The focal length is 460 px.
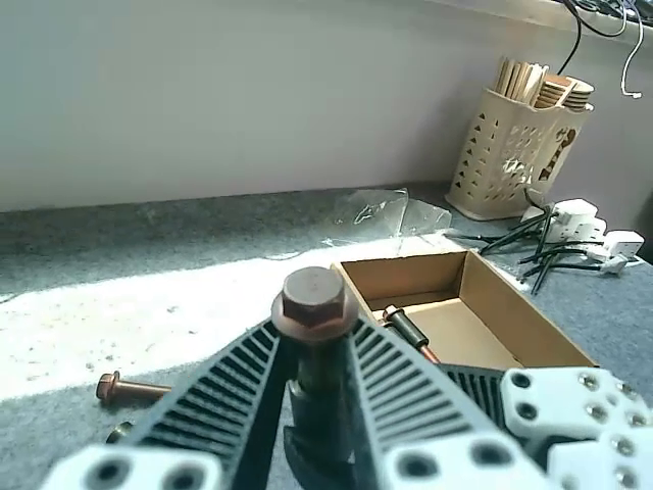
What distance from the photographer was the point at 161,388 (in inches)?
11.69

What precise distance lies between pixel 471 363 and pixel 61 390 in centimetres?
30.5

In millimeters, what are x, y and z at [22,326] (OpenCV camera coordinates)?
(-217, 59, 329)

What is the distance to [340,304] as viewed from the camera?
11.4cm

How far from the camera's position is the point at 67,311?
1.144ft

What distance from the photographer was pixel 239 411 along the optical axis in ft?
0.30

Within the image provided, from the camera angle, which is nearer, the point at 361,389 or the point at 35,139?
the point at 361,389

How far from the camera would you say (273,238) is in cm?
49.2

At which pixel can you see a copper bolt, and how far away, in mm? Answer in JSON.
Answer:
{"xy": [313, 299], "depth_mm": 111}

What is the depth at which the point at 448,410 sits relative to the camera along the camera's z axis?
8.6 centimetres

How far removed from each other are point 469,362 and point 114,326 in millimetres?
285

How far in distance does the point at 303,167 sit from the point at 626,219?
2.519ft

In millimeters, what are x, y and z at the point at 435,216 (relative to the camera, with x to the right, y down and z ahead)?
(124, -31, 526)

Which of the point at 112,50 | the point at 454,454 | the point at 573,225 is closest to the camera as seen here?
the point at 454,454

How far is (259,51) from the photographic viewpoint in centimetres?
46.8

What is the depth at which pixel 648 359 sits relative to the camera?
1.450 ft

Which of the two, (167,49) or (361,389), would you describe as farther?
(167,49)
